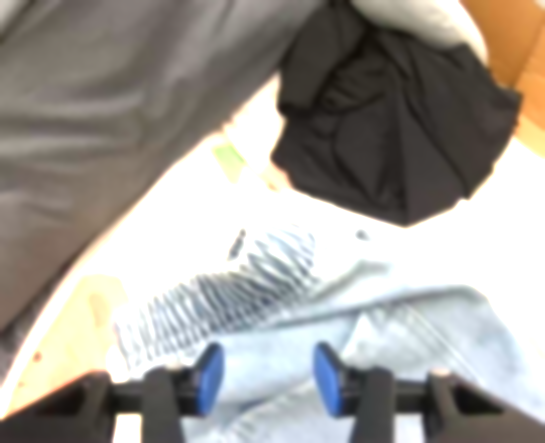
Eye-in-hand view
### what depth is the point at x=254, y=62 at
33.2 cm

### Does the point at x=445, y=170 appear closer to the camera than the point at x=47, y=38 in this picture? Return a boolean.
false

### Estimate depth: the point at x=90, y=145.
26.5 cm

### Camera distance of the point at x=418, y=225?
30.7 cm

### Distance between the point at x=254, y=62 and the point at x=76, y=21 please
18.0 cm

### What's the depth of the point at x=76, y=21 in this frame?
20.5 cm

